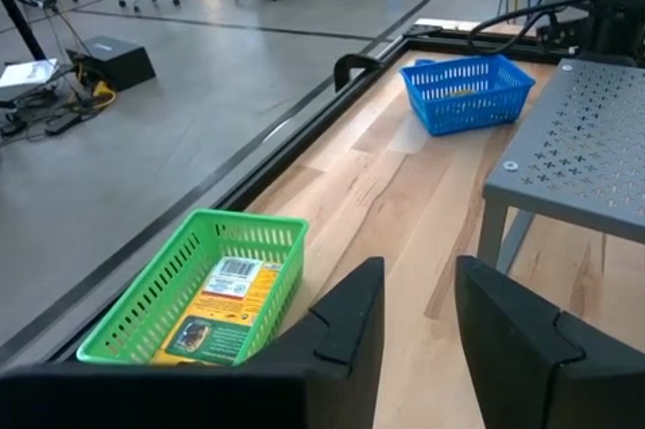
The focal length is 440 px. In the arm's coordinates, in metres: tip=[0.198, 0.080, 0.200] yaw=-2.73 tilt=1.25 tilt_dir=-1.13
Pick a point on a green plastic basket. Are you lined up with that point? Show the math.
Green plastic basket: at (203, 285)
Spot straight below the gripper: below the image
Error right in the image ~ -0.179 m
Error up in the image ~ 0.170 m
Image right, in the arm's axes = (cos(yaw), sin(yaw)) = (cos(-2.73), sin(-2.73)) = (-0.916, -0.400)
Image up, in the arm's axes = (-sin(yaw), cos(yaw)) = (0.400, -0.916)
Move = error right * image right + error up * image up = -0.179 * (-0.916, -0.400) + 0.170 * (0.400, -0.916) = (0.232, -0.084) m
Target = tip + move = (0.198, 0.080) + (0.232, -0.084) = (0.430, -0.004) m
Distance to move = sqrt(0.232**2 + (-0.084)**2) = 0.247 m
Lined up (within 0.02 m)? 0.247 >= 0.02, so no
